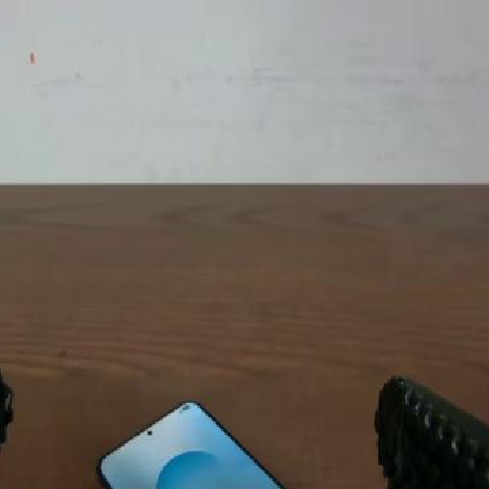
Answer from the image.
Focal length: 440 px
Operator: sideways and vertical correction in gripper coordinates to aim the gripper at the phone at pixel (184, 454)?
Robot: Left 0.4 cm, down 15.3 cm
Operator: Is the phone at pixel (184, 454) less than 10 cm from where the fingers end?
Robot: No
